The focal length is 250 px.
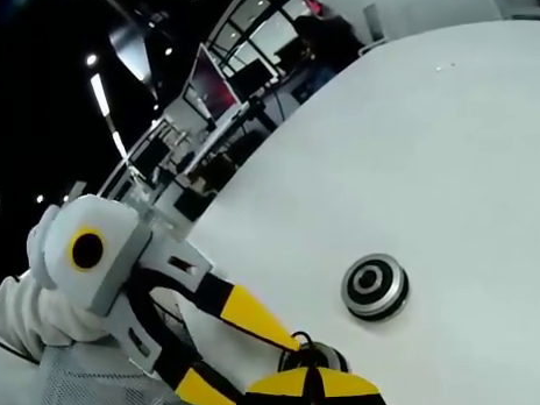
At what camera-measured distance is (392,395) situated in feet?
0.29

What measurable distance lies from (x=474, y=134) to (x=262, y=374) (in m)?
0.29

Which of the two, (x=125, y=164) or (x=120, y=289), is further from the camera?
(x=125, y=164)

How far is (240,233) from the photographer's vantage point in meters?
0.36

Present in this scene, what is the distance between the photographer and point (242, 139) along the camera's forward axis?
7.288 ft

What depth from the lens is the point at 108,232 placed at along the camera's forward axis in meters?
0.13

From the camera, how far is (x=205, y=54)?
0.58 m

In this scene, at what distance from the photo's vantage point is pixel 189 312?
0.31 m

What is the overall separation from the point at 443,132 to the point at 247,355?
0.969 ft

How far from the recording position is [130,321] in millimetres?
131

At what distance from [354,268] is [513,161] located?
16.3 cm

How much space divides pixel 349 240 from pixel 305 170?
175mm

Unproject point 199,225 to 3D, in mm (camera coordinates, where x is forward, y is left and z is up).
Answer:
(554, 164, -48)

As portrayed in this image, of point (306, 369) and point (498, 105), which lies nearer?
point (306, 369)

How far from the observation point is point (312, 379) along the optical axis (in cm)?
8.4

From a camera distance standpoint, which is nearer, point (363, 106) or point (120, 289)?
point (120, 289)

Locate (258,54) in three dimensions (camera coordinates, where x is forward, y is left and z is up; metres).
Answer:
(3.159, 0.257, 2.191)
